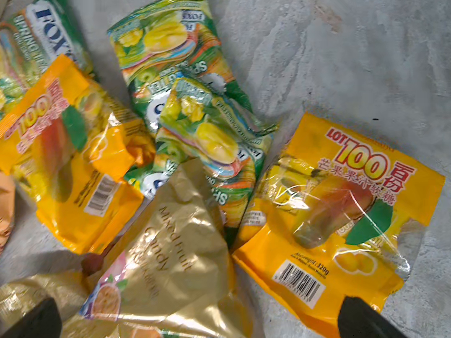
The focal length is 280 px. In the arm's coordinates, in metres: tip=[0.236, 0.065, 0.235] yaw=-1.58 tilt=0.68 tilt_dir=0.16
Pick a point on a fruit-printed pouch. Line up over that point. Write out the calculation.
Fruit-printed pouch: at (342, 205)
Spot straight below the gripper: (220, 250)
Gap right in the image ≈ 0.110 m
Gap up in the image ≈ 0.036 m
Image right, in the arm's axes = (cos(yaw), sin(yaw)) = (cos(-1.58), sin(-1.58)) = (-0.009, -1.000)
Image up, in the arm's axes = (-sin(yaw), cos(yaw)) = (1.000, -0.009)
Move = gap right × image right + gap up × image up = 0.110 × (-0.009, -1.000) + 0.036 × (1.000, -0.009) = (0.035, -0.110) m
Goal = tip + move = (0.236, 0.065) + (0.035, -0.110) = (0.271, -0.045) m
Distance to move = √(0.035² + (-0.110)²) = 0.115 m
Lined up already (within 0.02 m)? 0.115 ≥ 0.02, so no
